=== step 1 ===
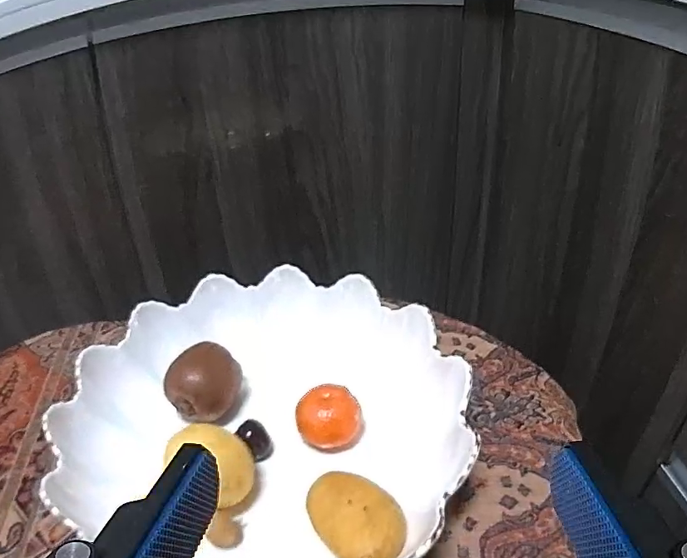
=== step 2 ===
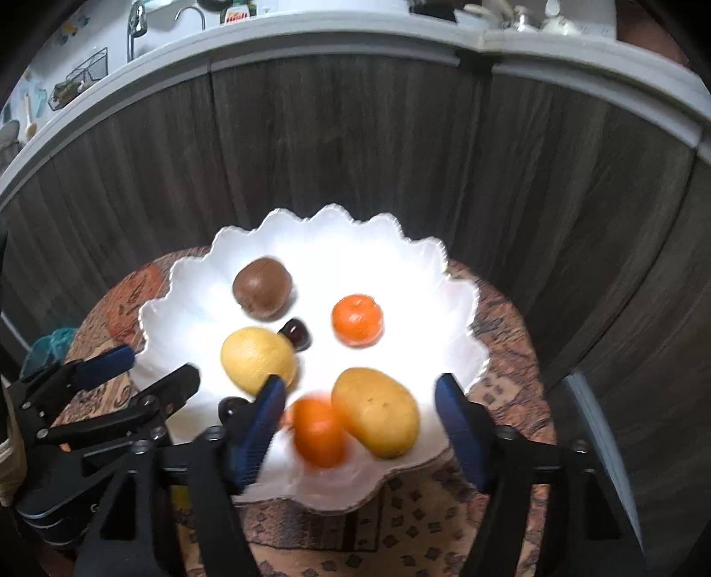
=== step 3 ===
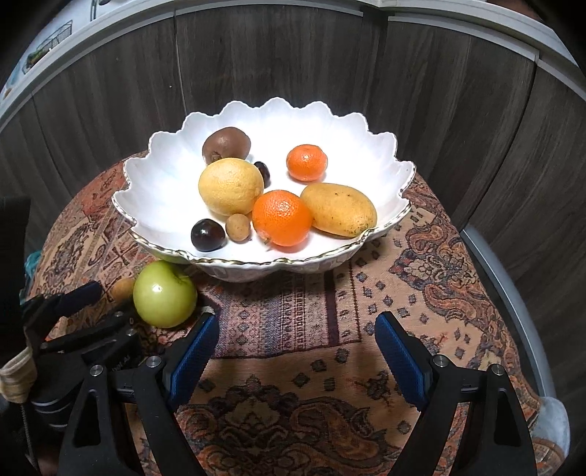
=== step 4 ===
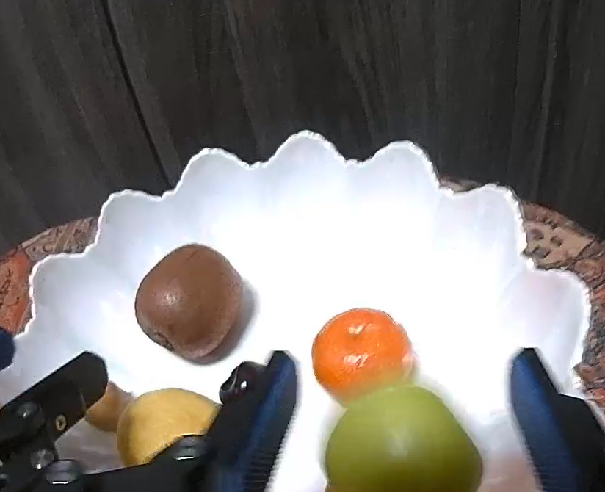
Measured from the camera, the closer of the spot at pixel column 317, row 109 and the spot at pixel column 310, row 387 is the spot at pixel column 310, row 387.
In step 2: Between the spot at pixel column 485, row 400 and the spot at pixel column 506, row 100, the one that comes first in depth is the spot at pixel column 485, row 400.
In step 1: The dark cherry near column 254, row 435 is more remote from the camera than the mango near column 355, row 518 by 7.7 cm.
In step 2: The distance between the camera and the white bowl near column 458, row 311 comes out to 20.6 cm.
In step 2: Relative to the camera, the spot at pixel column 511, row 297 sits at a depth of 40.2 cm.
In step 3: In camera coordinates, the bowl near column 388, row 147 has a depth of 20.8 cm.
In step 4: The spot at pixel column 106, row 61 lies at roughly 38.6 cm from the camera.
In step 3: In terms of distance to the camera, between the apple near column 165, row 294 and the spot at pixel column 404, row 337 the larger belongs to the apple near column 165, row 294.
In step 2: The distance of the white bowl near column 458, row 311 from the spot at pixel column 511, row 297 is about 26.2 cm.
